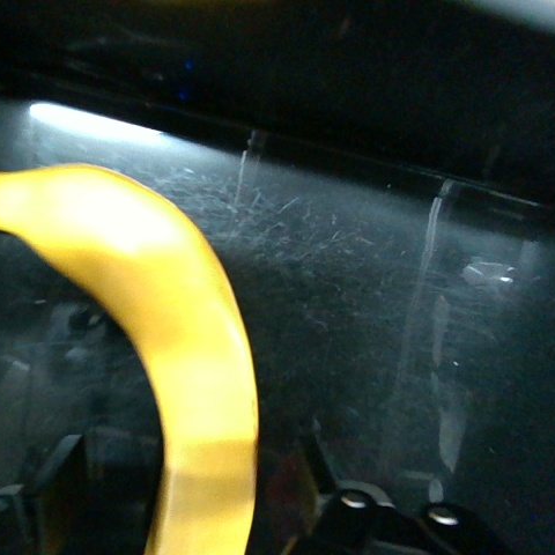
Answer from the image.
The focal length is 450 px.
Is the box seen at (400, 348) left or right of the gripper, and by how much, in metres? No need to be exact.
right 0.09
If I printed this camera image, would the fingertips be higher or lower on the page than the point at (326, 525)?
higher
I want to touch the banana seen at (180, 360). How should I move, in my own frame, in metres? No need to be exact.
left 0.00, up 0.04, back 0.02
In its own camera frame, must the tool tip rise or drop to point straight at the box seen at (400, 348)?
up
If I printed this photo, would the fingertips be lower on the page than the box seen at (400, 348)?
yes
